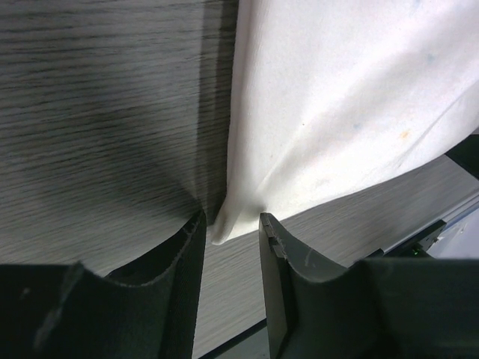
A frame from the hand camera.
How far forward, along the gripper's axis, is the cloth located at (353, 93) from the tips of the jaws? Report lengths in cm. 4.1 cm
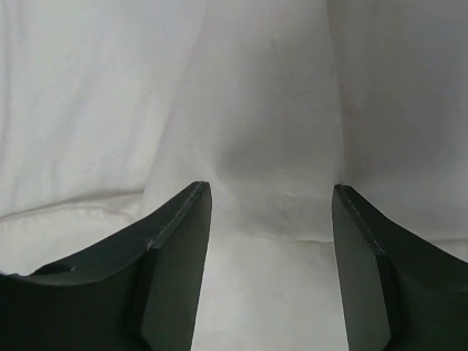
How far forward, along the gripper's axis, is the white cloth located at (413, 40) from the tips of the jaws? Report lengths in cm. 2.3 cm
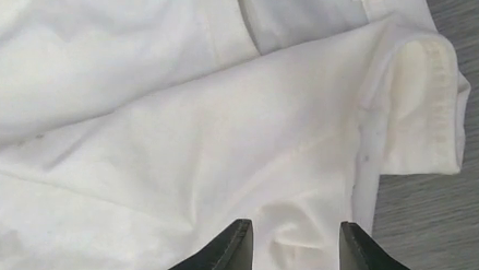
How far forward, along the gripper's axis, is the white cloth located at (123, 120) from the tips of the jaws? Report lengths in cm. 10.5 cm
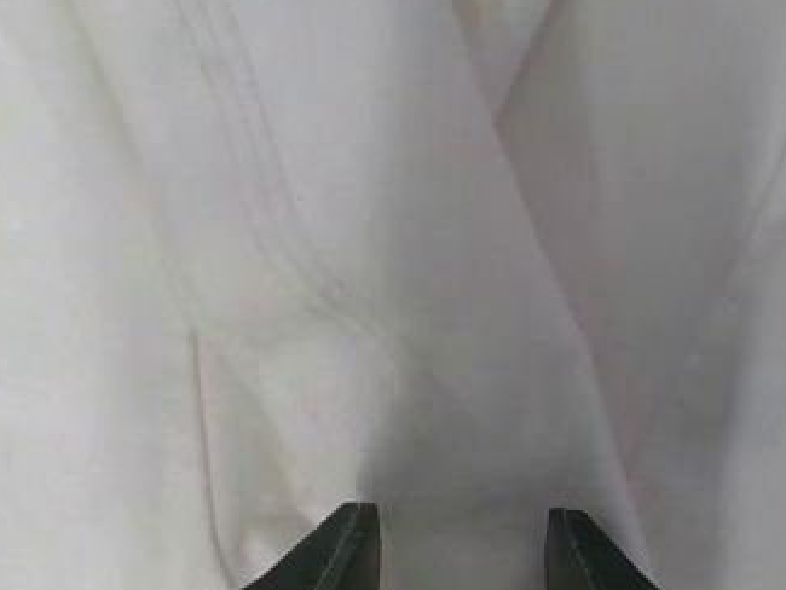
How far forward, along the gripper's axis, is the cloth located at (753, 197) from the tips of the jaws? Report lengths in cm. 2.7 cm
